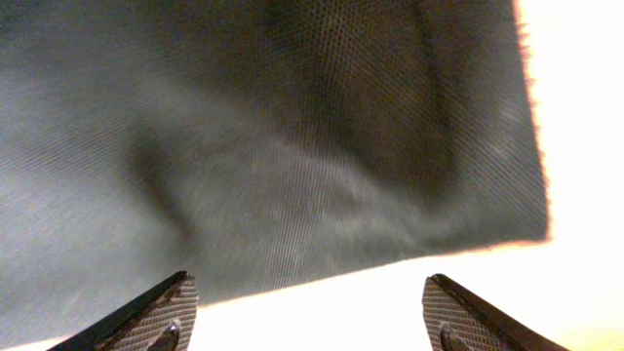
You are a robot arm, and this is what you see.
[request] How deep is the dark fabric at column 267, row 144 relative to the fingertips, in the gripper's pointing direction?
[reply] Approximately 0.013 m.
